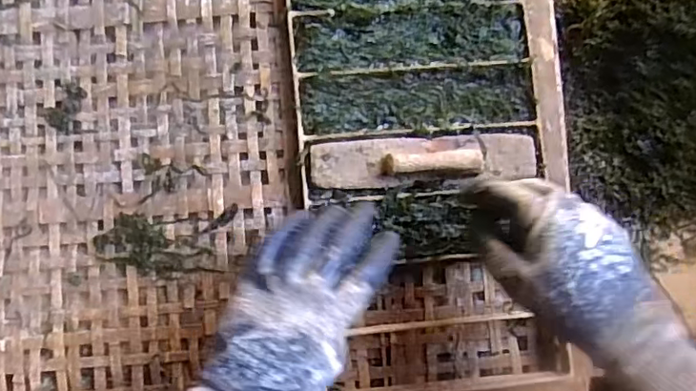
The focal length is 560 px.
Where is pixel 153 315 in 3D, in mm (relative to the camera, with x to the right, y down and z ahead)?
(-186, 115, 534)

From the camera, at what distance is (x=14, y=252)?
0.545m

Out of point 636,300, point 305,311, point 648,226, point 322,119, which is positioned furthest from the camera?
point 648,226

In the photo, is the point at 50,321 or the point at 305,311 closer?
the point at 305,311

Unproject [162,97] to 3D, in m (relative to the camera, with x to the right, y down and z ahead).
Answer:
(-0.182, -0.096, 0.554)

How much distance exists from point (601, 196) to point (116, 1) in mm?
574

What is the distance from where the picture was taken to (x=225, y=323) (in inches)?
15.64

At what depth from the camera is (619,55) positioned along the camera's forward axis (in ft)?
2.179

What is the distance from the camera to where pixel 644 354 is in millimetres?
327

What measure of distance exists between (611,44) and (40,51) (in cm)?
63.5

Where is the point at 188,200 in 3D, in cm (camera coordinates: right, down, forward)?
(-15.3, 0.5, 53.8)

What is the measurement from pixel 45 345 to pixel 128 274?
10.5cm

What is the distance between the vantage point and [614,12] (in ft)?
2.162

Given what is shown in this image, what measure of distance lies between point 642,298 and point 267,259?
0.823 ft

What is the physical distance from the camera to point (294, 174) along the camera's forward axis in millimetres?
529

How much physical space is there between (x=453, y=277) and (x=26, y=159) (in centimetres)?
43.4

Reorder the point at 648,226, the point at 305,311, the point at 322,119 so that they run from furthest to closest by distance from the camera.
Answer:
the point at 648,226, the point at 322,119, the point at 305,311

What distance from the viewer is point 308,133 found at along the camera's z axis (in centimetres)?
51.9

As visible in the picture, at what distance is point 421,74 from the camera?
0.532 m

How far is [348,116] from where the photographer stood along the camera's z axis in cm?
52.0

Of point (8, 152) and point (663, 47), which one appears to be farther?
point (663, 47)

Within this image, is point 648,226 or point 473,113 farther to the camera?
point 648,226

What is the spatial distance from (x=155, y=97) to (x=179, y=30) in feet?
0.232
